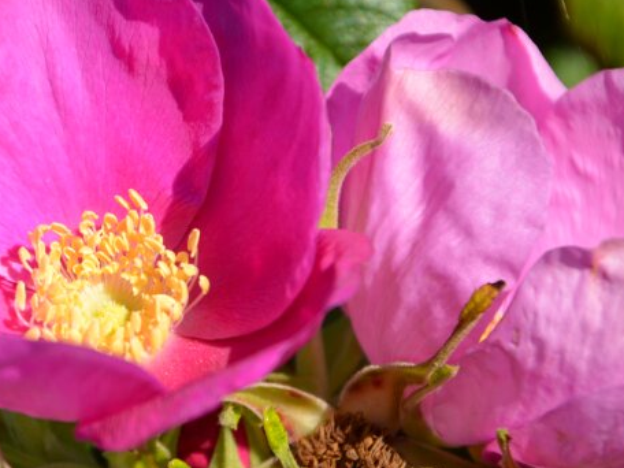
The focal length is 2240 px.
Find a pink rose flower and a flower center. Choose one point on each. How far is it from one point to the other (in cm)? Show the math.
Pink rose flower: pixel (88, 195), depth ≈ 29.9 cm
Flower center: pixel (108, 282), depth ≈ 30.5 cm
Difference across the image ≈ 1.2 cm
Depth difference = 30.5 - 29.9 = 0.6 cm
Distance = sqrt(difference across the image^2 + depth difference^2) = sqrt(1.2^2 + 0.6^2) = 1.3 cm
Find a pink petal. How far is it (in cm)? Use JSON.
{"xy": [256, 163], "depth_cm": 27.9}
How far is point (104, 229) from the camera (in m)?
0.30
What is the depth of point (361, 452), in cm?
26.6
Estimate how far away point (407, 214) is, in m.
0.27
